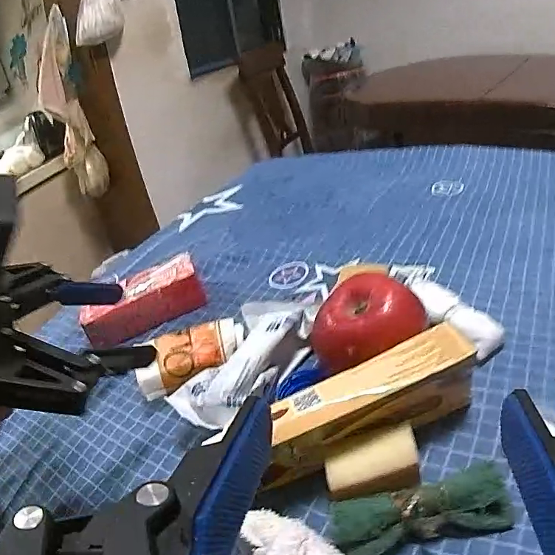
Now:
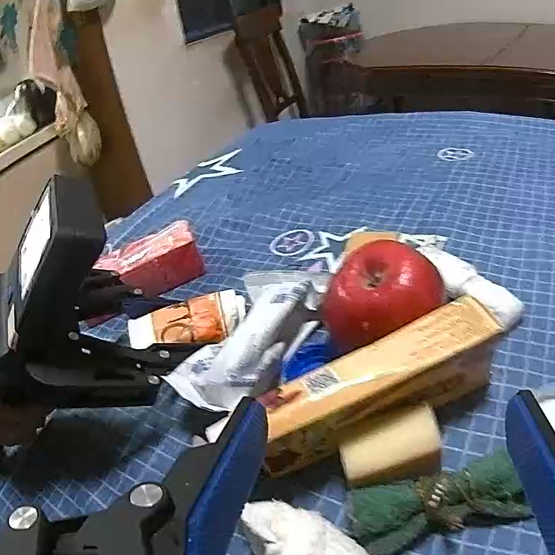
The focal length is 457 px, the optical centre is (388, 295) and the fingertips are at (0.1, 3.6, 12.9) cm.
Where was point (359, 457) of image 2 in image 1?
[342, 471]
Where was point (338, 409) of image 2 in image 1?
[322, 425]
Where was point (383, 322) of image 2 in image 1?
[367, 348]
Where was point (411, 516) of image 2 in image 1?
[389, 526]
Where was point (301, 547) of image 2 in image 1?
[284, 551]
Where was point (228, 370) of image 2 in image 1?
[224, 392]
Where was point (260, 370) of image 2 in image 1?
[255, 391]
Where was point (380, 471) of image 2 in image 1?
[361, 484]
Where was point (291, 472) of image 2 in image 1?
[280, 485]
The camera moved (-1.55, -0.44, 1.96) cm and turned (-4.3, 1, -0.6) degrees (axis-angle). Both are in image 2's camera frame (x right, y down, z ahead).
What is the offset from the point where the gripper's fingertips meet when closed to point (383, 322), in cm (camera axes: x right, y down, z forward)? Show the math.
Same point in image 1: (367, 348)
Lens distortion: small
Without the rotation = (367, 348) rotated by (4.3, -1, 0.6) degrees = (359, 313)
Parallax in x = 359 - 383 = -24 px
Pixels from centre = 359 - 388 = -29 px
Depth = (focal length × move right - pixels from centre × move ahead) / parallax = (457 × (-1.55) - (-29) × 1.96) / (-24) = (-708.35 - (-56.84)) / (-24) = -651.51 / (-24) = 27.1 cm
Right of the camera = (x - centre x) × depth / focal length = (383 - 388) × 27.1 / 457 = -0.3 cm
Down from the camera = (y - centre y) × depth / focal length = (322 - 295) × 27.1 / 457 = 1.6 cm
Offset = (right, down, depth) - fingertips = (-0.3, 1.6, 27.1) - (0.1, 3.6, 12.9) = (-0.4, -2.0, 14.2) cm
Between the fingers? no
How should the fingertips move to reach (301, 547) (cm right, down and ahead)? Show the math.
Same point in image 1: (284, 551)
Lens distortion: too large to triangulate
Depth by eye ≈ 16.8 cm
Right of the camera ≈ -3.7 cm
Down from the camera ≈ 10.6 cm
Offset = (right, down, depth) - fingertips = (-3.7, 10.6, 16.8) - (0.1, 3.6, 12.9) = (-3.8, 7.0, 3.9) cm
Between the fingers? no
